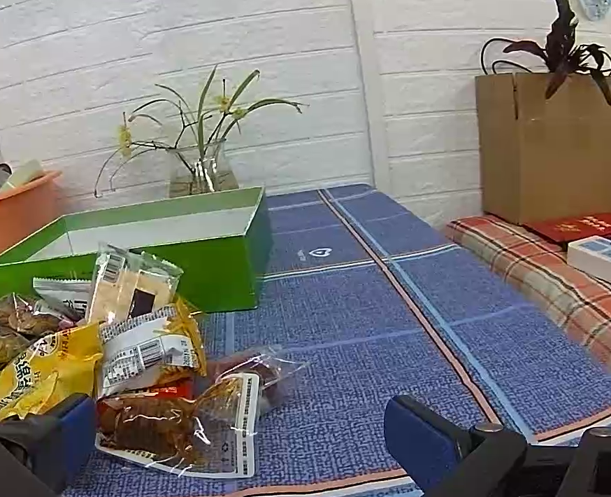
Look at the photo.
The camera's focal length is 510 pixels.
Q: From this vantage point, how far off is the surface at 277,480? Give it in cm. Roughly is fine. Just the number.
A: 25
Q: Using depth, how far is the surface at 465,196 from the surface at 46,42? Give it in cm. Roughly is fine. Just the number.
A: 82
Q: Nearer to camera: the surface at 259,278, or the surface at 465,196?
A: surface at 259,278
